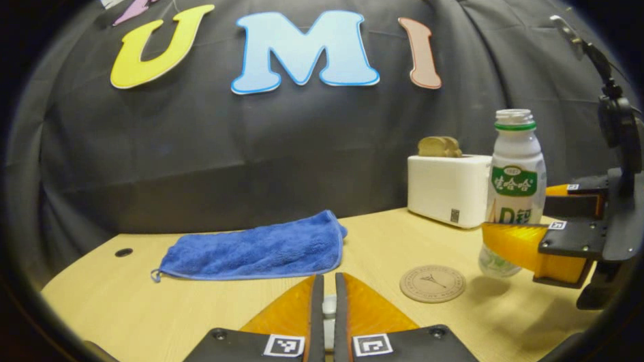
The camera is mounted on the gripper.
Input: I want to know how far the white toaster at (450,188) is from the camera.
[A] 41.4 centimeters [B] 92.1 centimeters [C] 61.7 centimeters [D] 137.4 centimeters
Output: A
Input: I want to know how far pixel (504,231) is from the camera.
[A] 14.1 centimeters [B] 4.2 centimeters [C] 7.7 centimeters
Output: A
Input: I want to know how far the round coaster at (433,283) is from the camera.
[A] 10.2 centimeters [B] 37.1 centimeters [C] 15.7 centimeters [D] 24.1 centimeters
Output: D
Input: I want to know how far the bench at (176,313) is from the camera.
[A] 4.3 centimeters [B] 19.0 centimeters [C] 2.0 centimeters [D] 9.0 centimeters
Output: B
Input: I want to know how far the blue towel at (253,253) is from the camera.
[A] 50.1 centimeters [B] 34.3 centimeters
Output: B
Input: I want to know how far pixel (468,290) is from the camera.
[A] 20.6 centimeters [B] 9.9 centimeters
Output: A
